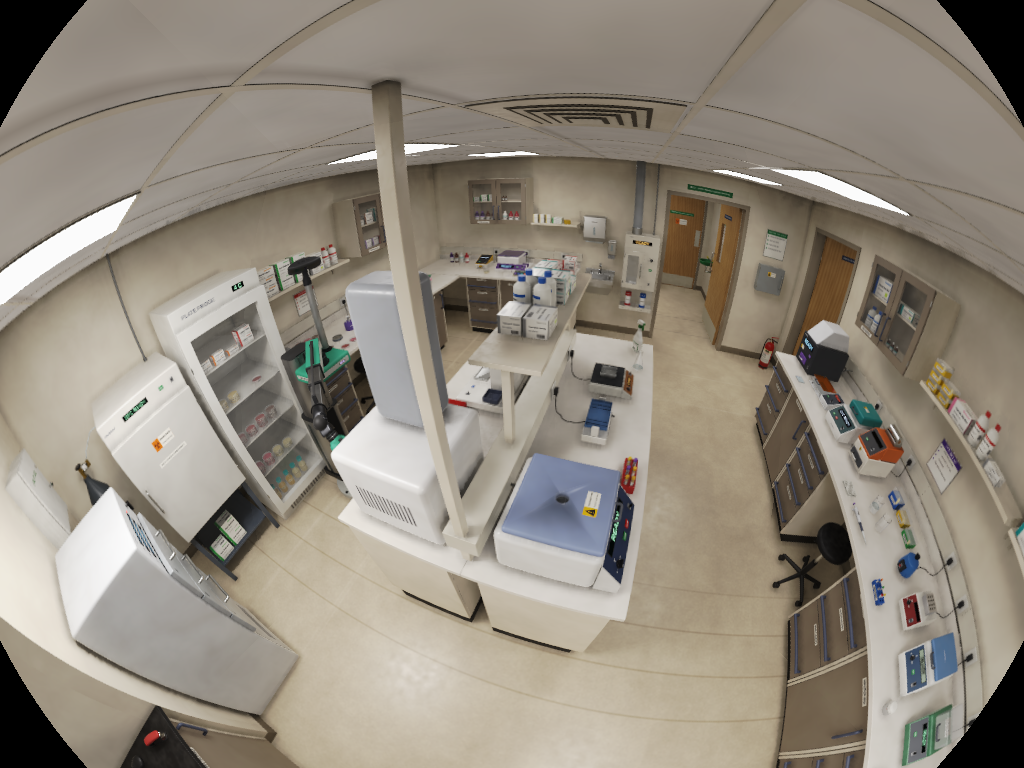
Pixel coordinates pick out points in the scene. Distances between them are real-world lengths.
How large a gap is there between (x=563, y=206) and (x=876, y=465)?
4357mm

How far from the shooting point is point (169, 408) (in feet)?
4.281

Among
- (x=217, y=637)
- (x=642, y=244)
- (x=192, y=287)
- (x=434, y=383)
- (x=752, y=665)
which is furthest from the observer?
(x=642, y=244)

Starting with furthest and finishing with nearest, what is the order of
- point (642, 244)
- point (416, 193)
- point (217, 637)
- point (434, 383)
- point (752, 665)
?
point (416, 193)
point (642, 244)
point (752, 665)
point (217, 637)
point (434, 383)

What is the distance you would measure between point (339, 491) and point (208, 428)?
1.305m

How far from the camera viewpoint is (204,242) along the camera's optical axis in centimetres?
175.6

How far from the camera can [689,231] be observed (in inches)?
232.49

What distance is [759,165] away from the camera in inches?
50.14

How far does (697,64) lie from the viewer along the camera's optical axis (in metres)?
0.292

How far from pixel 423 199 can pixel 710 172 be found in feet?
12.720

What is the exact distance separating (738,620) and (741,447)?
1.783 metres

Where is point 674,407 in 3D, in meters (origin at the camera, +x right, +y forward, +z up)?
(1.748, 3.429, -0.253)

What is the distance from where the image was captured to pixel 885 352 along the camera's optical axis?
1384mm

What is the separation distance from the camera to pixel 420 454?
123.8 cm

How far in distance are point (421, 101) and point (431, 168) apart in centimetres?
459.8

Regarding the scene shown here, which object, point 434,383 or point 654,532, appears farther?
point 654,532

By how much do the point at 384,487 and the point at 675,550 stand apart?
2071 mm

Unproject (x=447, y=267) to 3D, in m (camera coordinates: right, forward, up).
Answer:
(-0.930, 4.729, 1.680)

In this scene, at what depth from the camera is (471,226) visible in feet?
15.416

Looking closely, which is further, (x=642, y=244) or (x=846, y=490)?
(x=642, y=244)

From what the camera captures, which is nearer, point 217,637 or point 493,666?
point 217,637

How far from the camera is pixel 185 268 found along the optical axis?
1.660 metres

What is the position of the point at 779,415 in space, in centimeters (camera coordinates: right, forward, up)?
(243.1, 247.2, -28.6)
